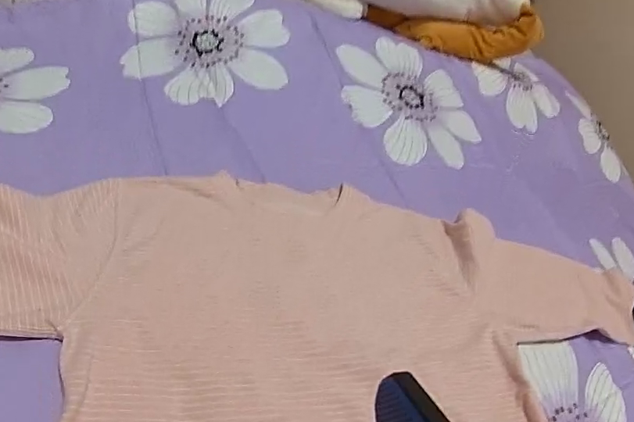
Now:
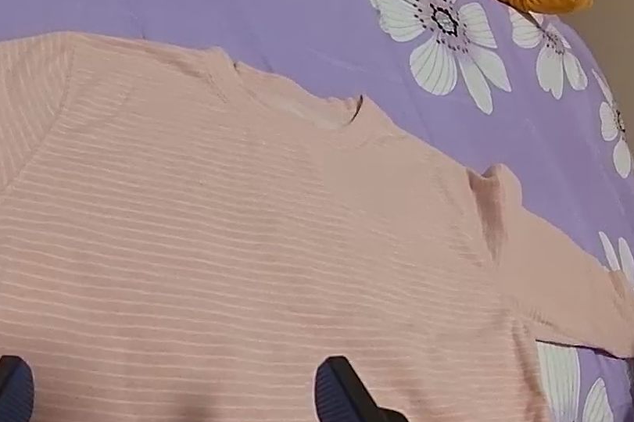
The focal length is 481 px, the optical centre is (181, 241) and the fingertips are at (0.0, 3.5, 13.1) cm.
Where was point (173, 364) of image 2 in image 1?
[215, 394]
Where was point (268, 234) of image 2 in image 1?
[275, 301]
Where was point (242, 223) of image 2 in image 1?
[255, 296]
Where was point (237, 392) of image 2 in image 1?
[262, 411]
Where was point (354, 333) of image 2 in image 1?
[347, 359]
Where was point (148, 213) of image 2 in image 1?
[187, 300]
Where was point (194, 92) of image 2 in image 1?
[209, 210]
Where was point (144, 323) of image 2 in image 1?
[192, 370]
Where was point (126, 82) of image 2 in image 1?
[159, 210]
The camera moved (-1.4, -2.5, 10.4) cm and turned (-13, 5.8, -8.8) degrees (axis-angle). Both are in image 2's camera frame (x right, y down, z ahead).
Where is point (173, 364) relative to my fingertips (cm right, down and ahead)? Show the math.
Match in image 1: (215, 394)
Lens distortion: small
Corrected for the turn = (215, 394) rotated by (13, -5.8, 8.8) degrees = (151, 280)
Disparity in y = 280 - 364 = -84 px
Pixels from centre = 280 - 241 = 39 px
Depth = (focal length * move down - pixels from centre * move ahead) / disparity = (481 * (-2.5) - 39 * 10.4) / (-84) = (-1202.5 - 405.6) / (-84) = -1608.1 / (-84) = 19.1 cm
Right of the camera = (x - centre x) * depth / focal length = (173 - 181) * 19.1 / 481 = -0.3 cm
Down from the camera = (y - centre y) * depth / focal length = (364 - 241) * 19.1 / 481 = 4.9 cm
Offset = (right, down, depth) - fingertips = (-0.3, 4.9, 19.1) - (0.0, 3.5, 13.1) = (-0.3, 1.4, 6.0) cm
Would closing now pinch that exact spot? no
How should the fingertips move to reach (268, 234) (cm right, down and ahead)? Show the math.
Match in image 1: (275, 301)
Lens distortion: small
Corrected for the turn = (275, 301) rotated by (13, -5.8, 8.8) degrees = (223, 201)
Disparity in x = 223 - 268 = -45 px
Pixels from centre = 223 - 181 = 42 px
Depth = (focal length * move right - pixels from centre * move ahead) / disparity = (481 * (-1.4) - 42 * 10.4) / (-45) = (-673.4 - 436.8) / (-45) = -1110.2 / (-45) = 24.7 cm
Right of the camera = (x - centre x) * depth / focal length = (268 - 181) * 24.7 / 481 = 4.5 cm
Down from the camera = (y - centre y) * depth / focal length = (234 - 241) * 24.7 / 481 = -0.4 cm
Offset = (right, down, depth) - fingertips = (4.5, -0.4, 24.7) - (0.0, 3.5, 13.1) = (4.5, -3.9, 11.6) cm
Would closing now pinch that exact spot? no
